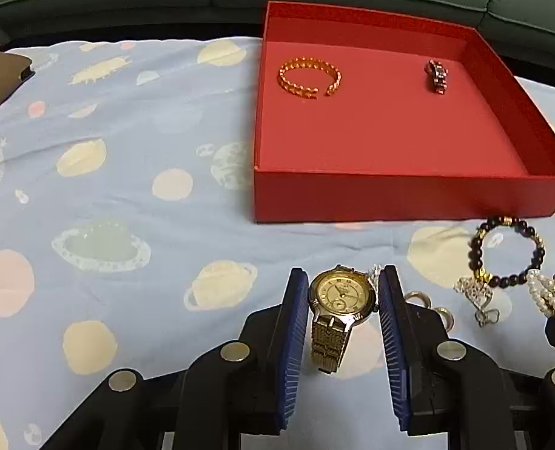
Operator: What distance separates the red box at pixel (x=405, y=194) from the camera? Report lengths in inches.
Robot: Estimated at 8.7 in.
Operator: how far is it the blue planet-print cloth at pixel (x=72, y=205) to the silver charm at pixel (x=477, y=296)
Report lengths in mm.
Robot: It's about 286 mm.
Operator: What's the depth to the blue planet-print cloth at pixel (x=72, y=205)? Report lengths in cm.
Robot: The blue planet-print cloth at pixel (x=72, y=205) sits about 24.6 cm away.
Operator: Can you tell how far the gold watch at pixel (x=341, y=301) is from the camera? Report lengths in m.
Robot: I'd estimate 0.118 m.
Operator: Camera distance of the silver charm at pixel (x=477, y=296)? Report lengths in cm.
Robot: It's 21.6 cm away.
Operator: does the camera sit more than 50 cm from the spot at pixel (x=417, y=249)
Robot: no
